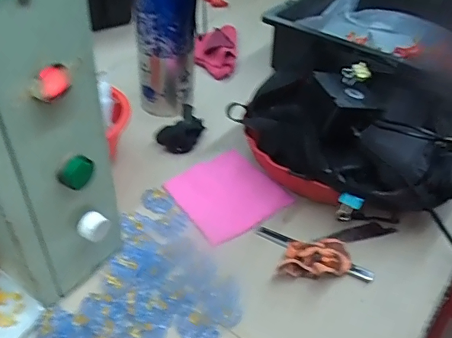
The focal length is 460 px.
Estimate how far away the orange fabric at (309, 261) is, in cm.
46.7
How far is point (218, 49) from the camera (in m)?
0.784
